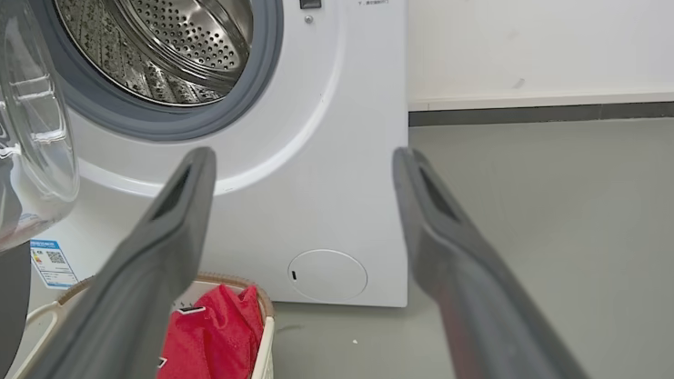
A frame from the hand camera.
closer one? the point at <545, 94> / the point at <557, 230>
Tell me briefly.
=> The point at <557, 230>, it seems.
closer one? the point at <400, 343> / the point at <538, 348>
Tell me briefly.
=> The point at <538, 348>, it seems.
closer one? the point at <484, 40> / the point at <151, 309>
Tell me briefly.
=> The point at <151, 309>, it seems.
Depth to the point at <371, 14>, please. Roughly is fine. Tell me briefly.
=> Estimated at 43 centimeters.
